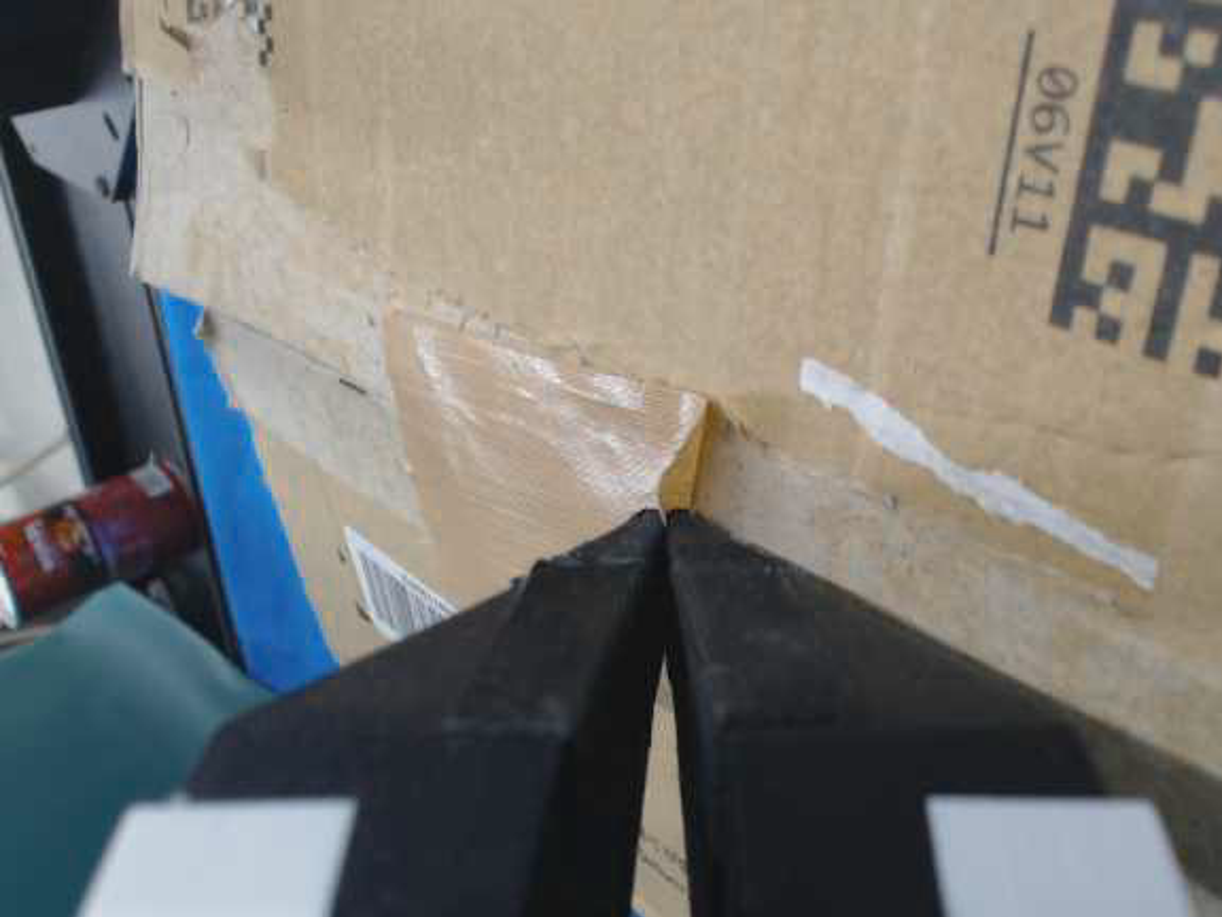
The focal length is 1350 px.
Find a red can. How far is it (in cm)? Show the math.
Pixel: (130, 525)
Edges: (70, 501), (106, 583)
Span in pixels = √((106 − 70)² + (583 − 501)²) = 90 px
Actual span ≈ 4.8 cm
Depth = focal length × actual span / span in pixels = 1350 × 4.8 / 90 = 72.0 cm
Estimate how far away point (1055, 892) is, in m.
0.063
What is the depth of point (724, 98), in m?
0.140
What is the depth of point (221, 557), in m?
0.719
